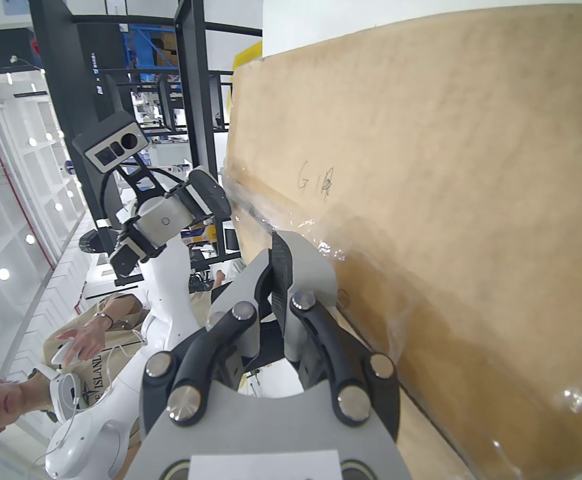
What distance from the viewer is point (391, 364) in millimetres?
69

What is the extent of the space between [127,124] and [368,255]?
0.920 feet

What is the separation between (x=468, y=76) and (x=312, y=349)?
97 mm

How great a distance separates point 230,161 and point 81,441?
0.569 m

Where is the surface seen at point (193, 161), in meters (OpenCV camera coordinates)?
(-0.390, -0.307, 0.889)

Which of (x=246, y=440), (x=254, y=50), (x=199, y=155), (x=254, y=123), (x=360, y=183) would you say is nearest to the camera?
(x=246, y=440)

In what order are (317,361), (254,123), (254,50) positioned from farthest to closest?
1. (254,50)
2. (254,123)
3. (317,361)

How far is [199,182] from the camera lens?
0.235 meters

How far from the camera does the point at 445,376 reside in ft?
0.278

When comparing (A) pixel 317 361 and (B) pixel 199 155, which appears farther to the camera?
(B) pixel 199 155

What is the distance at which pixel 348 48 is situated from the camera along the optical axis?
97mm

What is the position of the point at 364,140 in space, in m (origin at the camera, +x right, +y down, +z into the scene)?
(0.030, -0.040, 0.093)

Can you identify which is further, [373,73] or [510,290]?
[373,73]

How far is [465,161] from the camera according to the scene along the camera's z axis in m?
0.068

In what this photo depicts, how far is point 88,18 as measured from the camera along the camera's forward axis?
0.627m

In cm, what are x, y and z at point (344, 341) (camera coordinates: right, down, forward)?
(1.6, 3.2, 7.2)

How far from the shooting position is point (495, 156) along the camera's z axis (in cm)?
6.1

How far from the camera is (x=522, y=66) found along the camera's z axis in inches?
2.03

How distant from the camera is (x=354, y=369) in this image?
65 mm

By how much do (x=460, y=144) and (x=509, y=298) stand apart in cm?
4.7

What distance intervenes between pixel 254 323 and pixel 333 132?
0.299ft

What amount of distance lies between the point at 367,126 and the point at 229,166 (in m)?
0.217

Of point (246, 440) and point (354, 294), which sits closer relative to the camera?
point (246, 440)
